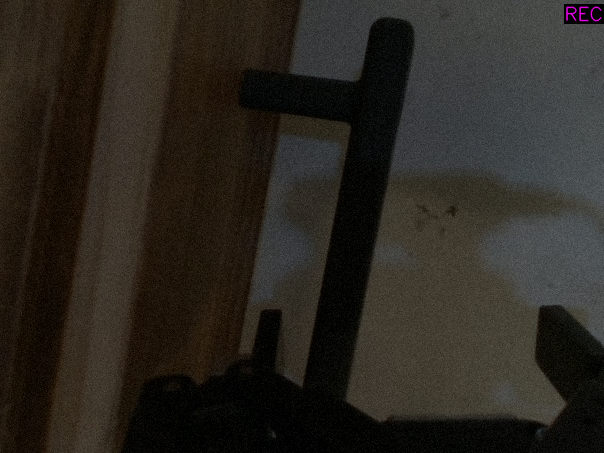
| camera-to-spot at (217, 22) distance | 17.6 cm |
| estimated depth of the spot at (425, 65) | 25.1 cm |
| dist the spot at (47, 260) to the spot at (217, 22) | 8.7 cm |
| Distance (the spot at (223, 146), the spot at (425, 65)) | 10.6 cm |
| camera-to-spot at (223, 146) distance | 19.9 cm |
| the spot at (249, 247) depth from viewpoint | 25.3 cm |
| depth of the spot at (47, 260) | 14.7 cm |
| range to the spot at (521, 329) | 24.2 cm |
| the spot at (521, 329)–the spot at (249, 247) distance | 12.1 cm |
